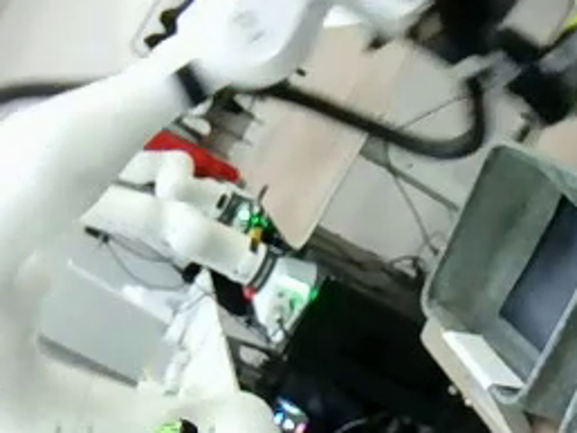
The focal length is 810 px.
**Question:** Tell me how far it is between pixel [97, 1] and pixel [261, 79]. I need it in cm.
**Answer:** 490.4 centimetres.

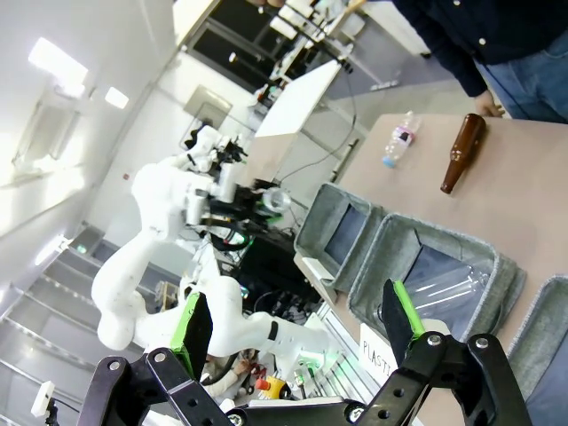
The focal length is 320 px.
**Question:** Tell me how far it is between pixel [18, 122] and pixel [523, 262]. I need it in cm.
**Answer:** 268.5 centimetres.

